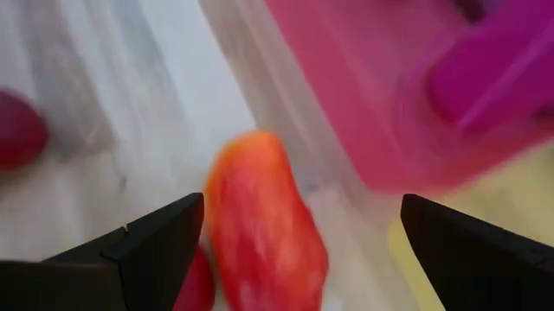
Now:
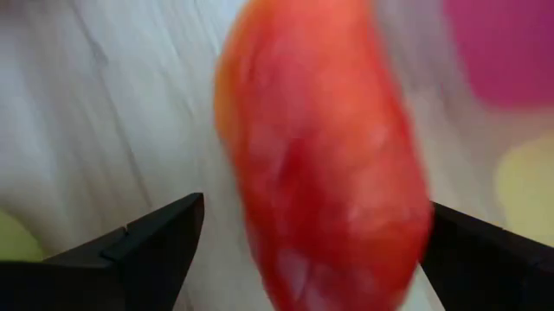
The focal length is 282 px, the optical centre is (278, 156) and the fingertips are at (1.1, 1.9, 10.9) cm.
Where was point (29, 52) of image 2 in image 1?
[78, 178]
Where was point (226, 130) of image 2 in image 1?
[208, 225]
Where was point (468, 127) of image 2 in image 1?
[366, 205]
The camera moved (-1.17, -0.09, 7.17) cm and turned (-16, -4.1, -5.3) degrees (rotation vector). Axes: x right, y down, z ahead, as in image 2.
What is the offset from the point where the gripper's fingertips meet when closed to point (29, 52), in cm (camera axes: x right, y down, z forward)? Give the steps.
Same point in image 1: (78, 178)
Lens distortion: small
Corrected for the turn = (78, 178) rotated by (16, 4.1, 5.3) degrees = (105, 82)
Parallax in x = 105 - 29 = 76 px
Pixels from centre = 105 - 278 = -173 px
Depth = (focal length * move right - pixels from centre * move ahead) / parallax = (282 * (-1.17) - (-173) * 7.17) / 76 = (-329.94 - (-1240.41)) / 76 = 910.47 / 76 = 12.0 cm
Right of the camera = (x - centre x) * depth / focal length = (29 - 278) * 12.0 / 282 = -10.6 cm
Down from the camera = (y - centre y) * depth / focal length = (52 - 156) * 12.0 / 282 = -4.4 cm
Offset = (right, down, depth) - fingertips = (-10.6, -4.4, 12.0) - (1.1, 1.9, 10.9) = (-11.7, -6.3, 1.1) cm
Is that point where the fingertips would close? no
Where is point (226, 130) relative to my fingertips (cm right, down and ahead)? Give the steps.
Same point in image 1: (208, 225)
Lens distortion: small
Corrected for the turn = (208, 225) rotated by (16, 4.1, 5.3) degrees = (228, 139)
Parallax in y = 139 - 130 = 9 px, too small to triangulate
Estimated depth ~ 9.6 cm
Right of the camera = (x - centre x) * depth / focal length = (226 - 278) * 9.6 / 282 = -1.8 cm
Down from the camera = (y - centre y) * depth / focal length = (130 - 156) * 9.6 / 282 = -0.9 cm
Offset = (right, down, depth) - fingertips = (-1.8, -0.9, 9.6) - (1.1, 1.9, 10.9) = (-2.9, -2.8, -1.3) cm
Is that point where the fingertips would close? no
